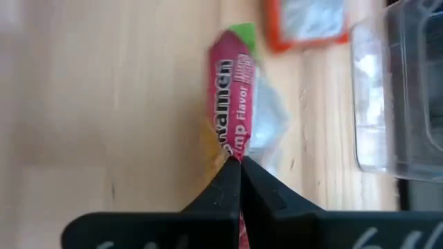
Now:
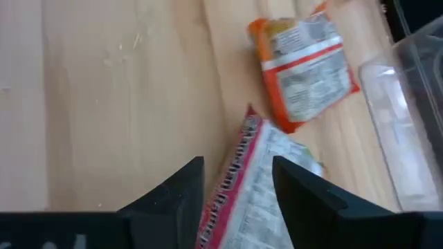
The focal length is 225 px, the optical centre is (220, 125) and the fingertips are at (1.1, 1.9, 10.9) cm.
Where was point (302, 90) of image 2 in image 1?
[299, 6]
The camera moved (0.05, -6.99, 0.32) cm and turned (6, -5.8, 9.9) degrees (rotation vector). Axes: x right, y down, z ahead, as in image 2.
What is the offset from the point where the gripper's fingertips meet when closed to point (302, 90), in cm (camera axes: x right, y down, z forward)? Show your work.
Match in image 1: (299, 6)
Lens distortion: small
Without the rotation = (299, 6) rotated by (-6, 5.8, -9.9) degrees = (301, 18)
Shift in y = 18 − 90 = -72 px
Pixels from centre = 18 − 125 = -107 px
Depth = (focal length × move down − pixels from centre × move ahead) / shift = (225 × (-6.99) − (-107) × 0.32) / (-72) = (-1572.75 − (-34.24)) / (-72) = -1538.51 / (-72) = 21.4 cm
Right of the camera = (x − centre x) × depth / focal length = (302 − 220) × 21.4 / 225 = 7.8 cm
Down from the camera = (y − centre y) × depth / focal length = (90 − 125) × 21.4 / 225 = -3.3 cm
From the fingertips = (right, down, depth) − fingertips = (7.8, -3.3, 21.4) − (1.1, 1.9, 10.9) = (6.7, -5.2, 10.5) cm
Between the fingers? no
